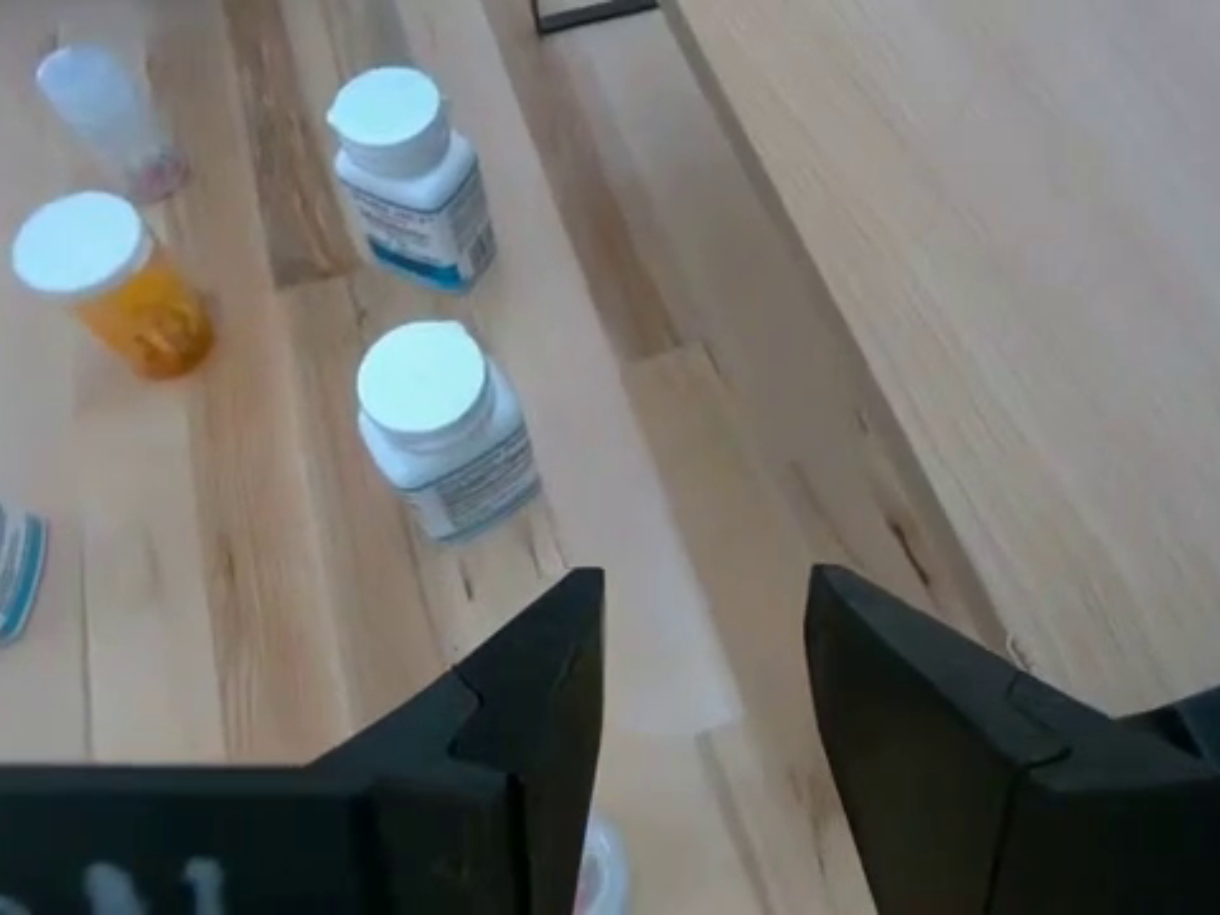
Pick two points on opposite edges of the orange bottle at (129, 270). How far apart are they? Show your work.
Actual span: about 4.0 cm
Edges: (87, 323), (153, 240)
Apparent span = sqrt((153 - 87)^2 + (323 - 240)^2) = 106 px
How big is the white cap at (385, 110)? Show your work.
Actual span: about 4.3 cm
Edges: (366, 71), (417, 173)
Apparent span = sqrt((417 - 366)^2 + (173 - 71)^2) = 114 px
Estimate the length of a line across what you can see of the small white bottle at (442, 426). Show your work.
Actual span: about 4.8 cm
Edges: (380, 465), (510, 386)
Apparent span = sqrt((510 - 380)^2 + (465 - 386)^2) = 152 px
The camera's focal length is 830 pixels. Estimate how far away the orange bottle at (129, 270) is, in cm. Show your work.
Distance = focal length * actual span / apparent span = 830 * 4.0 / 106 = 31.3 cm
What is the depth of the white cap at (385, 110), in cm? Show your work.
Distance = focal length * actual span / apparent span = 830 * 4.3 / 114 = 31.3 cm
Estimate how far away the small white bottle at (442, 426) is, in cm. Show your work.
Distance = focal length * actual span / apparent span = 830 * 4.8 / 152 = 26.2 cm
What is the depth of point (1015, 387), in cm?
17.3
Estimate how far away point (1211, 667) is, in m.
0.149
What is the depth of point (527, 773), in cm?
6.2
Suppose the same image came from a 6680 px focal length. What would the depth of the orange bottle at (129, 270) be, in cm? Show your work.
Distance = focal length * actual span / apparent span = 6680 * 4.0 / 106 = 252.1 cm
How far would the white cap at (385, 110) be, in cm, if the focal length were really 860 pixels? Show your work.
Distance = focal length * actual span / apparent span = 860 * 4.3 / 114 = 32.4 cm
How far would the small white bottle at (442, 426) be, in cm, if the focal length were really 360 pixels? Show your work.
Distance = focal length * actual span / apparent span = 360 * 4.8 / 152 = 11.4 cm
